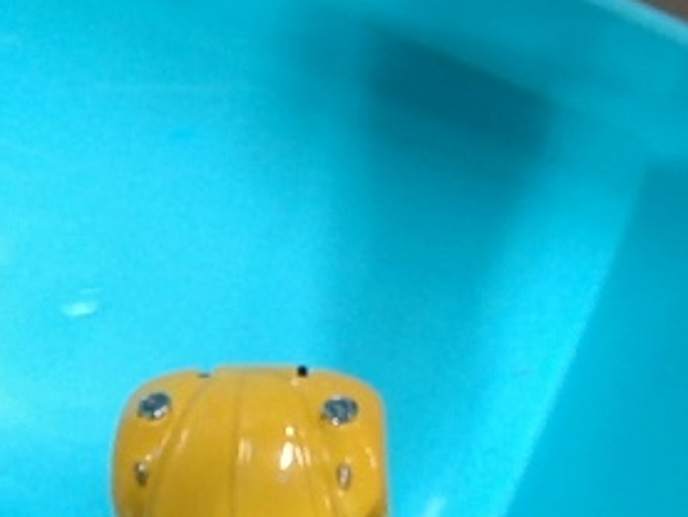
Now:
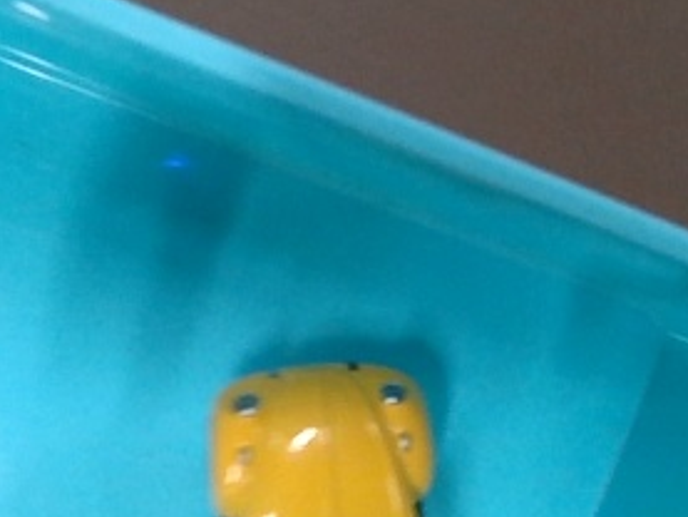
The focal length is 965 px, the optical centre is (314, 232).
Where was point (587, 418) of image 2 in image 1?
[601, 219]
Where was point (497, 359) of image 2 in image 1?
[533, 171]
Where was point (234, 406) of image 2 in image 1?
moved
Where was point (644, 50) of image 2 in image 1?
out of view
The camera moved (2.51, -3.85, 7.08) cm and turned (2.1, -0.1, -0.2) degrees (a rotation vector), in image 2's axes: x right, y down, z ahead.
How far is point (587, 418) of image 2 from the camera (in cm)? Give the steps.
Same point in image 1: (601, 219)
Lens distortion: small
With the camera's turn undone = (601, 219) rotated by (-2.1, 0.1, 0.2) degrees = (603, 255)
Shift in y = 255 − 418 = -163 px
Pixels from centre = 255 − 232 = 23 px
Depth = (focal length × move down − pixels from centre × move ahead) / shift = (965 × (-3.85) − 23 × 7.08) / (-163) = (-3715.25 − 162.84) / (-163) = -3878.09 / (-163) = 23.8 cm
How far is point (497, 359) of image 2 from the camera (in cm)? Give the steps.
Same point in image 1: (533, 171)
Lens distortion: small
With the camera's turn undone = (533, 171) rotated by (-2.1, 0.1, 0.2) degrees = (535, 207)
Shift in y = 207 − 359 = -152 px
Pixels from centre = 207 − 232 = -25 px
Depth = (focal length × move down − pixels from centre × move ahead) / shift = (965 × (-3.85) − (-25) × 7.08) / (-152) = (-3715.25 − (-177)) / (-152) = -3538.25 / (-152) = 23.3 cm
